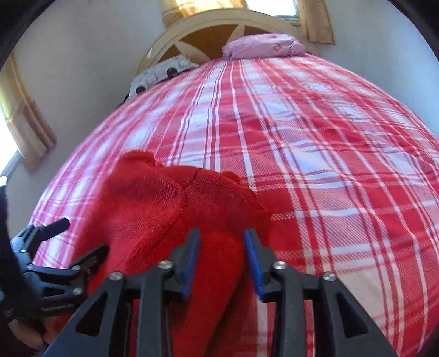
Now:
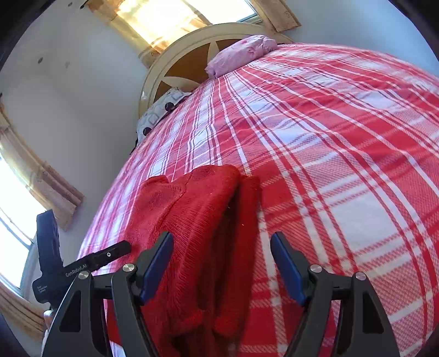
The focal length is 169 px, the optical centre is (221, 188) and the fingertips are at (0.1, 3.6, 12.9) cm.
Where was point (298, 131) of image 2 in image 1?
[320, 163]
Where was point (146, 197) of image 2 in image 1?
[124, 175]
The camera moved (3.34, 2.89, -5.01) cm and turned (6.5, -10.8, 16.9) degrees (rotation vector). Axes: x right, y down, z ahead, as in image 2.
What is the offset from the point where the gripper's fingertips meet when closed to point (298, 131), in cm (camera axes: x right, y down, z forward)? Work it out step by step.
Same point in image 1: (320, 163)
Lens distortion: large, but it has little effect on this depth
With the camera's turn undone = (320, 163) rotated by (-6.5, 10.8, -16.9) degrees = (355, 144)
Parallax in x = 355 - 298 = 57 px
Pixels from centre = 355 - 221 = 134 px
Depth = (focal length · move right - pixels from centre · move ahead) / parallax = (169 · 3.34 - 134 · (-5.01)) / 57 = (564.46 - (-671.34)) / 57 = 1235.8 / 57 = 21.7 cm
Right of the camera ≈ 11.2 cm
Down from the camera ≈ -8.4 cm
Offset = (right, down, depth) - fingertips = (11.2, -8.4, 21.7) - (0.1, 3.6, 12.9) = (11.1, -12.0, 8.8) cm
Between the fingers? no
